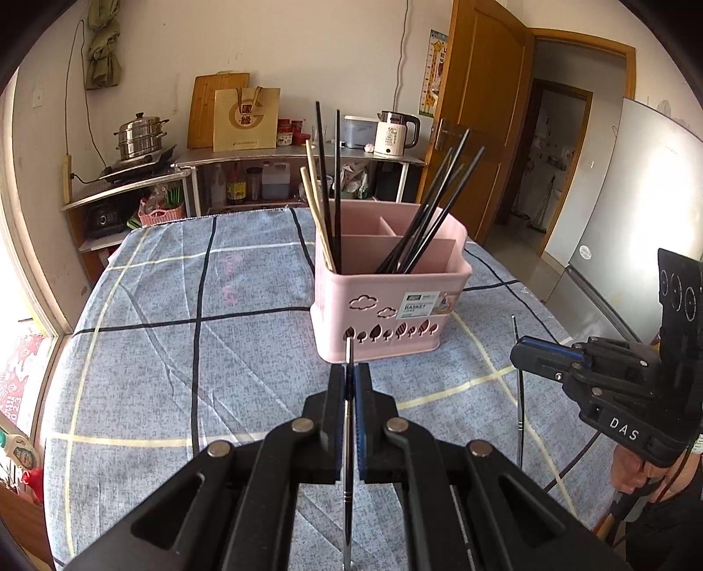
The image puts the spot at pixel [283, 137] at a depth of 1.18 meters.
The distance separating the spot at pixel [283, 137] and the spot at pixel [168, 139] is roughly 0.67 meters.
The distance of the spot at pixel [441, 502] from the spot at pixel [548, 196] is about 4.33 meters.
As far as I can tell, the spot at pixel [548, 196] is 2.88 meters from the camera.
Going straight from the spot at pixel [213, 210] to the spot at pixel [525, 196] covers 3.54 meters.
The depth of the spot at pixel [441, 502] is 0.05 meters.
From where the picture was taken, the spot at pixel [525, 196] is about 2.80 meters away.
